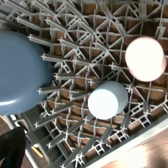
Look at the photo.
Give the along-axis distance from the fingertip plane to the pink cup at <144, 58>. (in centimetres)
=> Approximately 15.1 cm
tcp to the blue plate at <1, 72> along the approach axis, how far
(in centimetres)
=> Approximately 22.0 cm
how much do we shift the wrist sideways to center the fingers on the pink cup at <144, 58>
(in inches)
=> 2.3 in right
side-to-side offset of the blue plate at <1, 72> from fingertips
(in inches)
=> 8.5 in left
